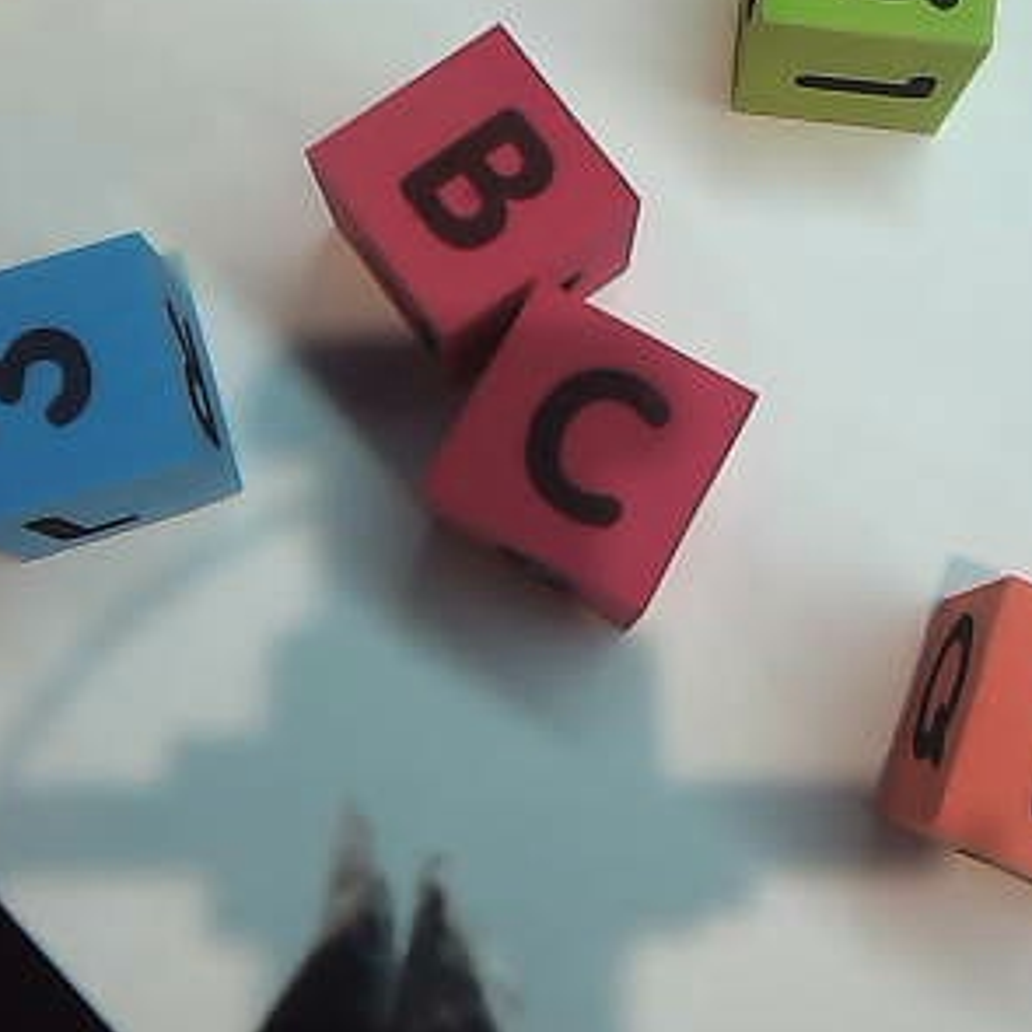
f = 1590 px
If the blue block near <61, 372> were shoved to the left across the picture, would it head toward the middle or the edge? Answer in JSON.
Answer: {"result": "the edge"}
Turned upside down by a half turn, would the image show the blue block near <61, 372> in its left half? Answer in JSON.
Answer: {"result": "no"}
